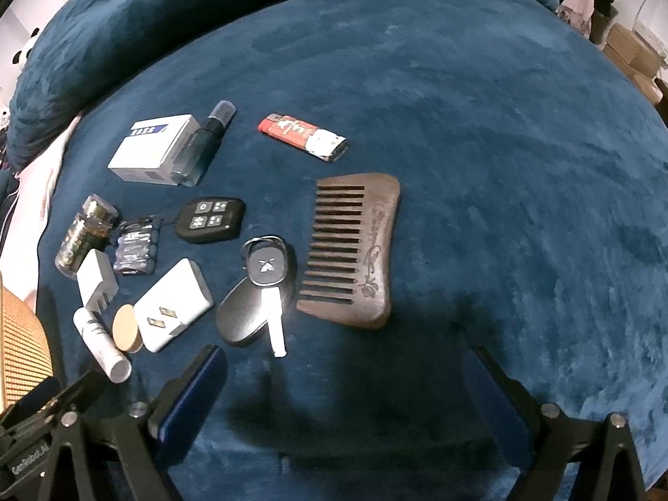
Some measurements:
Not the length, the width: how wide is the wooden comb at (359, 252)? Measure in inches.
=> 2.0 in or so.
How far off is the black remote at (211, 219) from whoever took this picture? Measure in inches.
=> Estimated at 7.2 in.
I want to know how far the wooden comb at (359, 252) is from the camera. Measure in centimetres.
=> Around 16.1 cm.
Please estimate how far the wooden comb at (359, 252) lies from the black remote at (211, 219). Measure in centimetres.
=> About 10.7 cm, straight-line.
